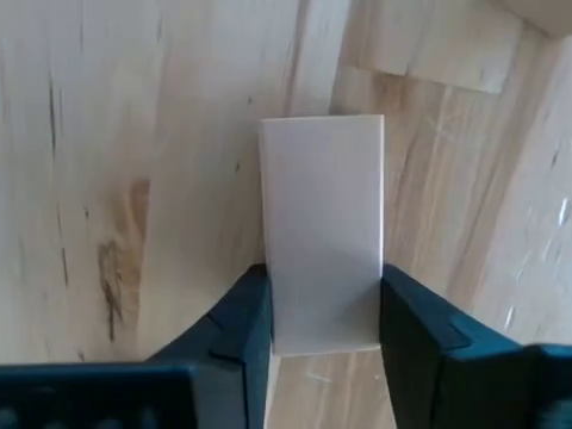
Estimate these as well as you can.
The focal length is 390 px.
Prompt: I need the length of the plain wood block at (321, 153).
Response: I make the plain wood block at (321, 153) about 59 mm.

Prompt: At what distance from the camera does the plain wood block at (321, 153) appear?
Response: Its depth is about 93 mm.

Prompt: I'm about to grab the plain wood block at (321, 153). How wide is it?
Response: Somewhere near 29 mm.

